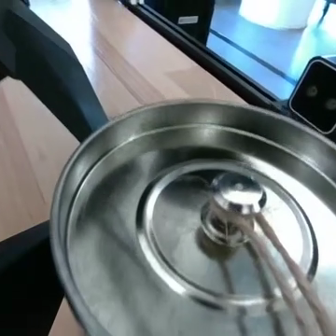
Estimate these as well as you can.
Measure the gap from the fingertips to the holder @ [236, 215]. My estimate: 3.6cm.
